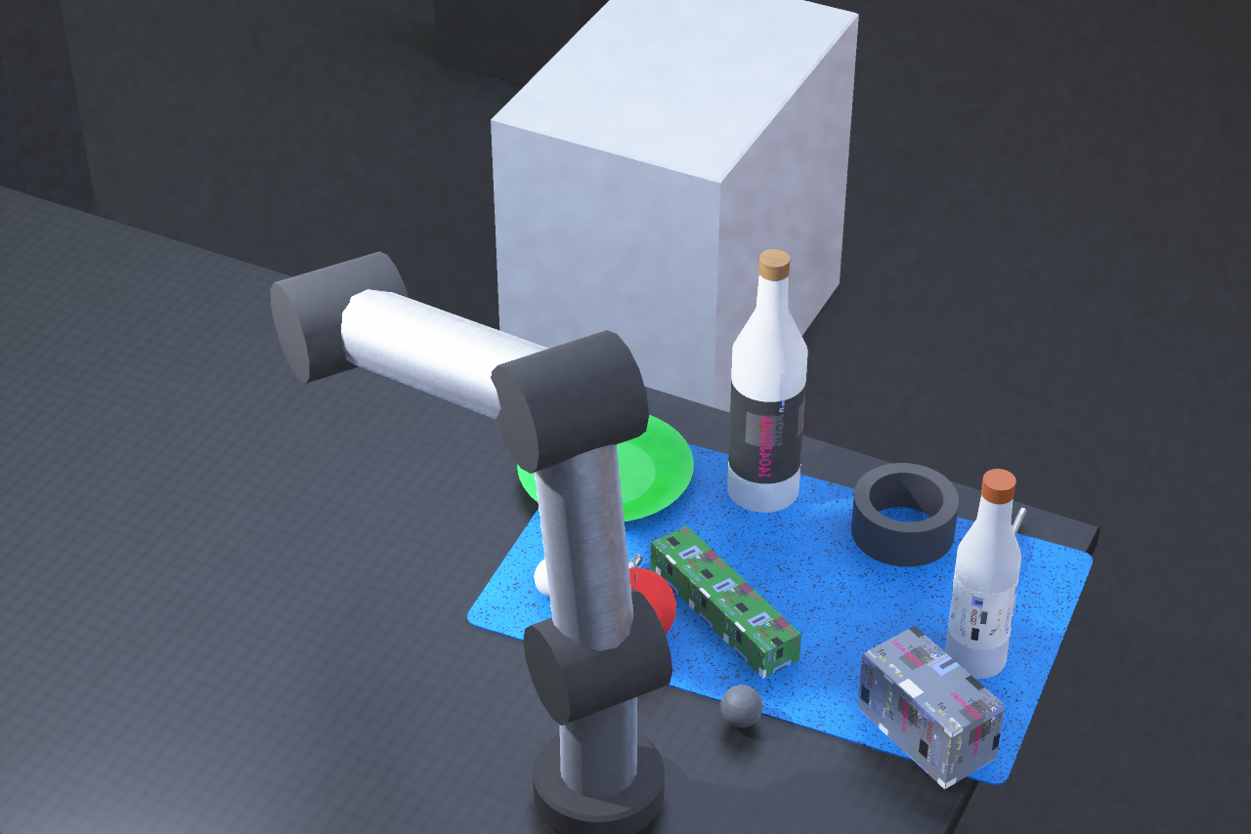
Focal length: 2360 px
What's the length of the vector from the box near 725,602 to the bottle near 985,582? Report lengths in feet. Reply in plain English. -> That's roughly 0.9 feet.
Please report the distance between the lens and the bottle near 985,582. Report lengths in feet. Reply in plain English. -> Estimated at 7.2 feet.
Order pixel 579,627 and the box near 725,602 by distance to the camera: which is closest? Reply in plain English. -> Pixel 579,627 is the nearer one.
